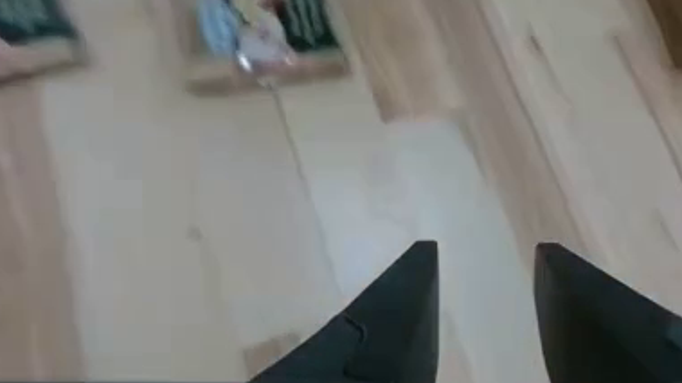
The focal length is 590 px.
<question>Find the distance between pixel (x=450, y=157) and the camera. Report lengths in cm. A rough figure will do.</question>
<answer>About 28 cm</answer>
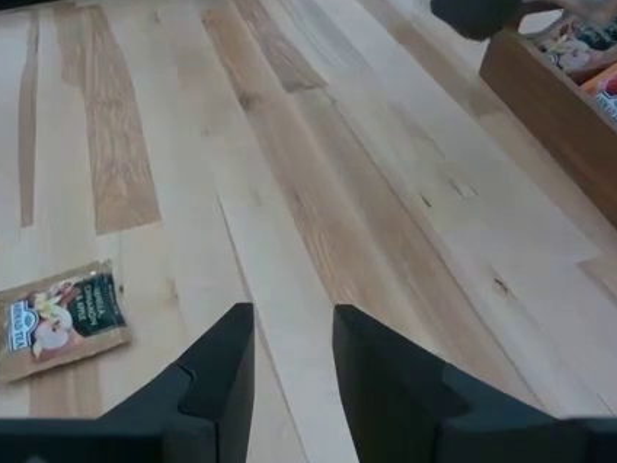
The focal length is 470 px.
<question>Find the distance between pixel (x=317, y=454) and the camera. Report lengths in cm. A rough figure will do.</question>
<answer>About 23 cm</answer>
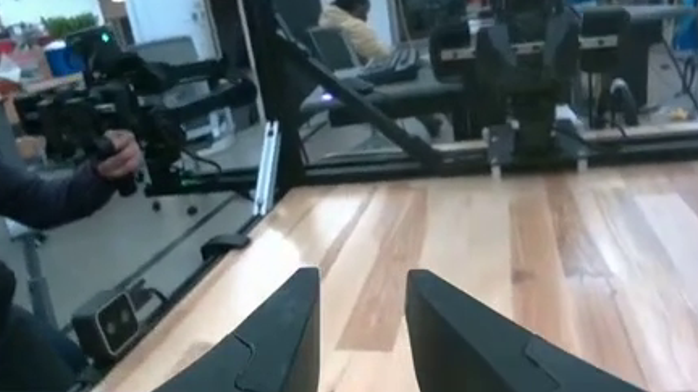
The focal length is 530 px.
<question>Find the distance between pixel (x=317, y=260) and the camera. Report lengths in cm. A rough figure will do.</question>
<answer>About 57 cm</answer>
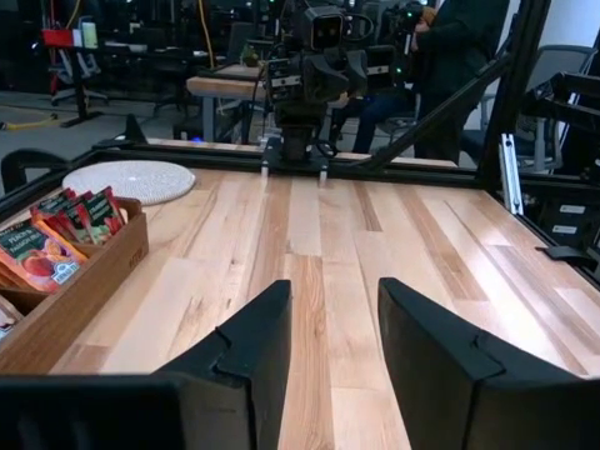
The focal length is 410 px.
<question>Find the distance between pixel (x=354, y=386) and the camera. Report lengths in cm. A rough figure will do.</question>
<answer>About 31 cm</answer>
